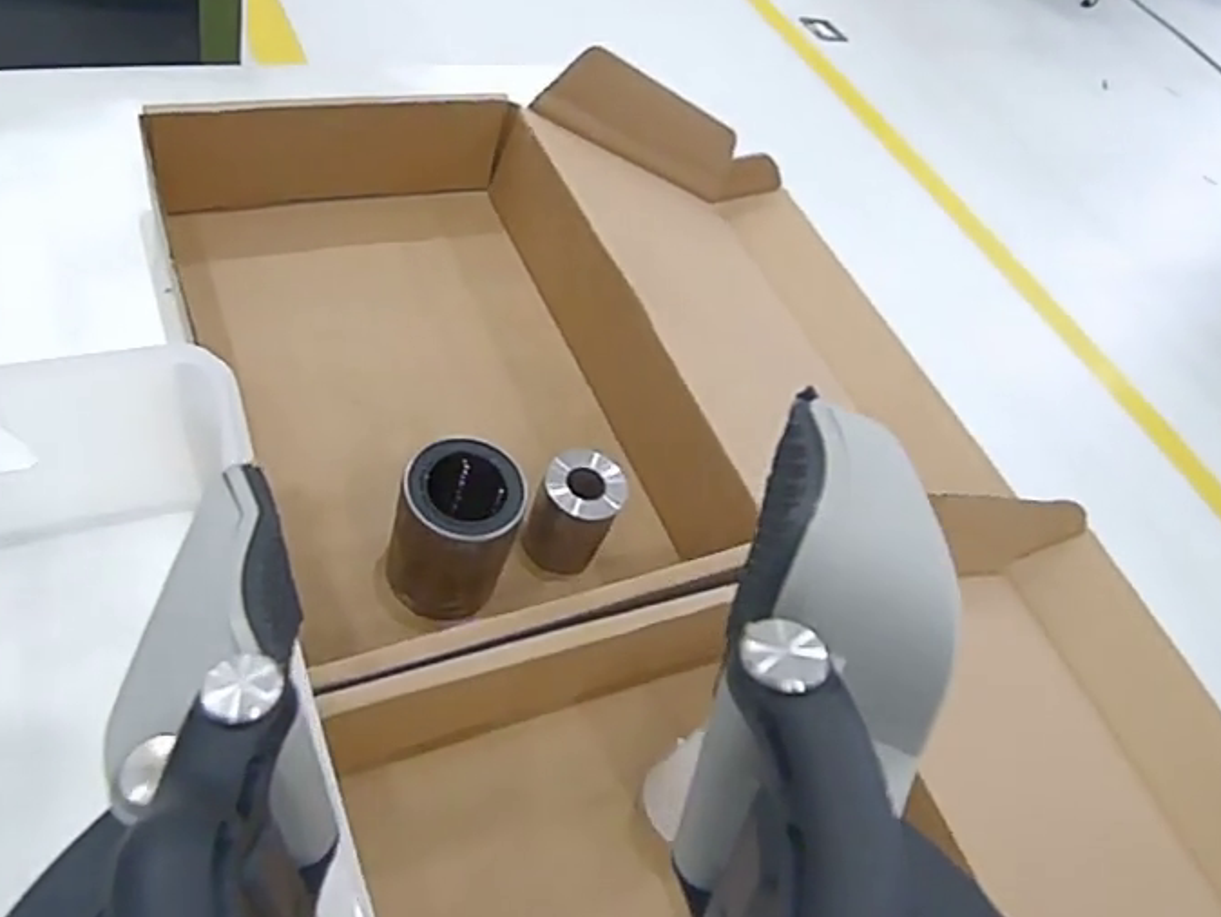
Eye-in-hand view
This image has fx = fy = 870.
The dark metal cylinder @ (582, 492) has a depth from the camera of 15.9 inches.
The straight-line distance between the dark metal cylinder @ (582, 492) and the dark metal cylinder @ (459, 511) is 2.4 inches.
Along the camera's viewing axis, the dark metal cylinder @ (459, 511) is 14.8 inches out.
